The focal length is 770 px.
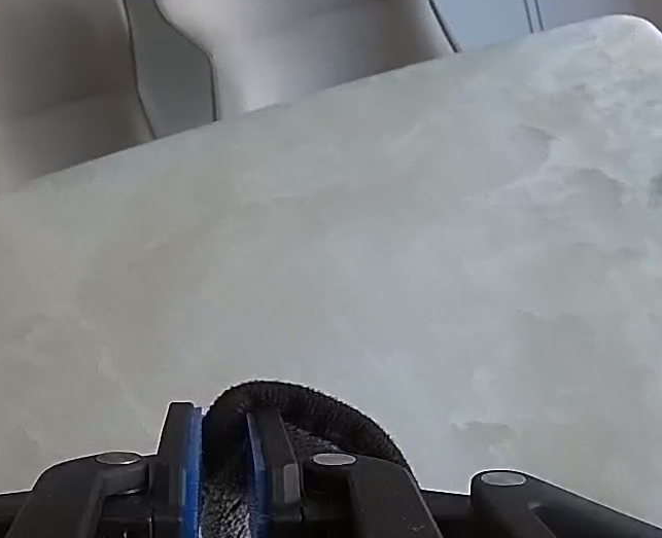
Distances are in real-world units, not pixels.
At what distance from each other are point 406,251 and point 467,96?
19.8cm

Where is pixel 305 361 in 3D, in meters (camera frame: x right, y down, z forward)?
(-0.015, 0.055, 0.455)

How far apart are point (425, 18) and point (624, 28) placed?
59.1cm

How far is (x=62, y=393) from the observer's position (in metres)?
0.495

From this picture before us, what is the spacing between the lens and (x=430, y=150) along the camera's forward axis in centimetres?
58.8

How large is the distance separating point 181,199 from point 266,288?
0.169 meters

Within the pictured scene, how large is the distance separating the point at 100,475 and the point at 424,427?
1.033 feet

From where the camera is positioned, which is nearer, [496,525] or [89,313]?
[496,525]

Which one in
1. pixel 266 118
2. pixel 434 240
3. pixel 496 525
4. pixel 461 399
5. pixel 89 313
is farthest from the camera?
pixel 266 118

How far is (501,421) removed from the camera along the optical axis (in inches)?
14.95

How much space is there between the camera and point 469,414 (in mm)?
390

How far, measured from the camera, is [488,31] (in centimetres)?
145.4

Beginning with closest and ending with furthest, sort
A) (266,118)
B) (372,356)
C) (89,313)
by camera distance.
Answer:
(372,356) < (89,313) < (266,118)

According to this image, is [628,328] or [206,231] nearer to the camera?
[628,328]

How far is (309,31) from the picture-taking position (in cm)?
124.2

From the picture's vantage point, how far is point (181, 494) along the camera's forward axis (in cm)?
9.5

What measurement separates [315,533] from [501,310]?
0.359 meters

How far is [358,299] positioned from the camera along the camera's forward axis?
483 millimetres

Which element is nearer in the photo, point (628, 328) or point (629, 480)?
point (629, 480)

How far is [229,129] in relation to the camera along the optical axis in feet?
2.373

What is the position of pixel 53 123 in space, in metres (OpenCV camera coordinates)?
(-0.495, -0.262, 1.305)

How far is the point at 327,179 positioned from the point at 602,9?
108.7 centimetres

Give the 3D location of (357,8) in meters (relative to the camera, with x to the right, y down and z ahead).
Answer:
(0.051, -0.425, 1.218)
